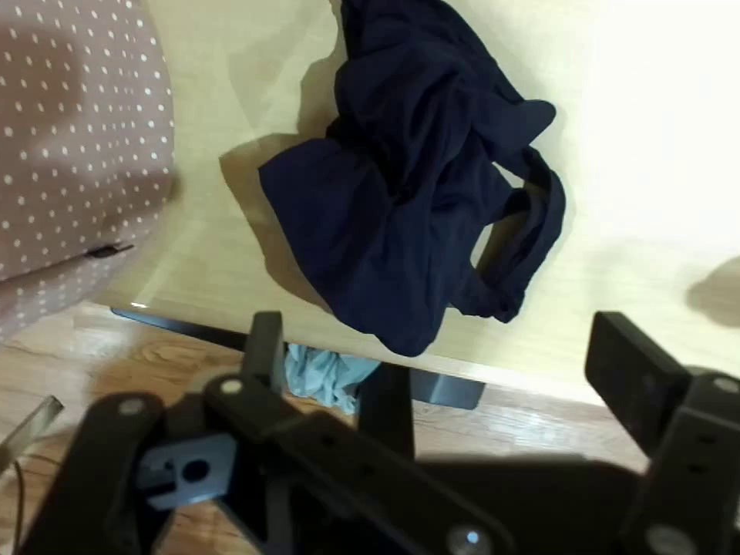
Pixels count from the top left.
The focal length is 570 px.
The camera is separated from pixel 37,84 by 316mm.
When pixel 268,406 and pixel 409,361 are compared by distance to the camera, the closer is pixel 268,406.
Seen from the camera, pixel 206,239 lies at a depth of 525mm.
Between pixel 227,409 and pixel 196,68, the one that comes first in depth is pixel 227,409.
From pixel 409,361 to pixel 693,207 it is 285mm.
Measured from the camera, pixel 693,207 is 507mm away.
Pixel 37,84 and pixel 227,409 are 300mm apart.
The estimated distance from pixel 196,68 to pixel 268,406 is 438mm.
